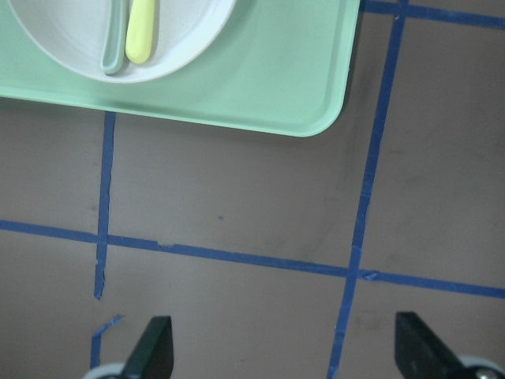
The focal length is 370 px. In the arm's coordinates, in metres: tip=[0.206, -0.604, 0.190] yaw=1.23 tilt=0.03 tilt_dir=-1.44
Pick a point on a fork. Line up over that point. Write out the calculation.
Fork: pixel (143, 32)
Going straight down, the gripper lands at: (273, 228)
Error right in the image ~ -0.105 m
Error up in the image ~ 0.174 m
Image right, in the arm's axes = (cos(yaw), sin(yaw)) = (cos(1.23), sin(1.23)) = (0.334, 0.942)
Image up, in the arm's axes = (-sin(yaw), cos(yaw)) = (-0.942, 0.334)
Move = error right * image right + error up * image up = -0.105 * (0.334, 0.942) + 0.174 * (-0.942, 0.334) = (-0.199, -0.041) m
New position = tip + move = (0.206, -0.604) + (-0.199, -0.041) = (0.007, -0.645) m
Distance to move = sqrt((-0.199)**2 + (-0.041)**2) = 0.203 m
Lined up before moving (within 0.02 m)? 0.203 >= 0.02, so no
